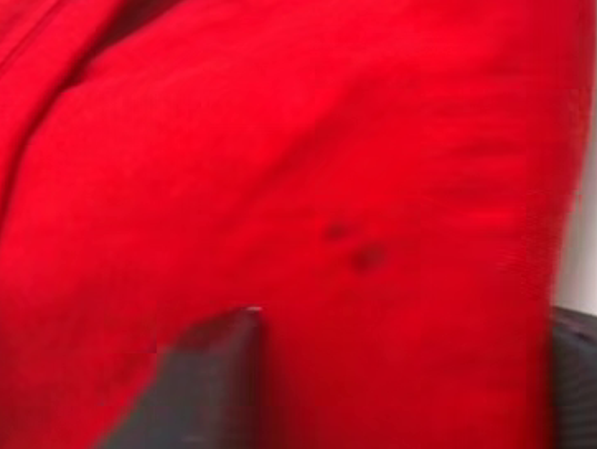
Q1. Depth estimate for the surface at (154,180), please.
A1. 11.7 cm

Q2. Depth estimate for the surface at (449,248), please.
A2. 9.1 cm

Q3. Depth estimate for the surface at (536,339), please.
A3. 8.1 cm

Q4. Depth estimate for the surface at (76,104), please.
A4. 13.9 cm

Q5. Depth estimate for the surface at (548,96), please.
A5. 10.2 cm

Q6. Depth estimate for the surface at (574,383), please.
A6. 7.3 cm

